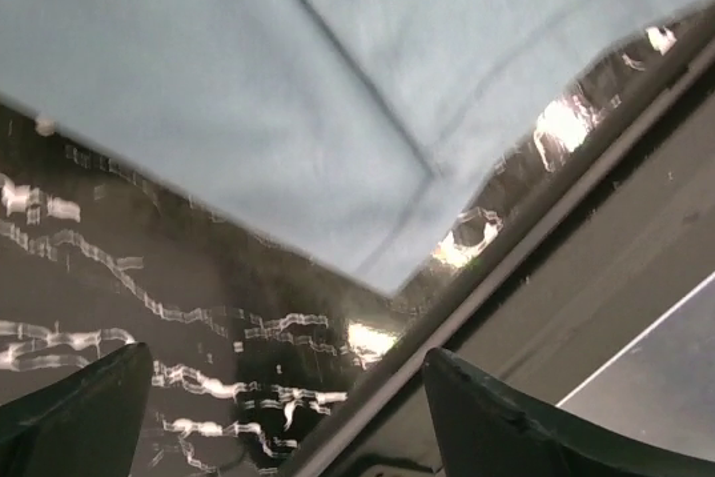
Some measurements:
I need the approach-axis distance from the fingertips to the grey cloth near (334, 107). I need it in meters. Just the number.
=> 0.095
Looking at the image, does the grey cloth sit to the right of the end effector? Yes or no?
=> Yes
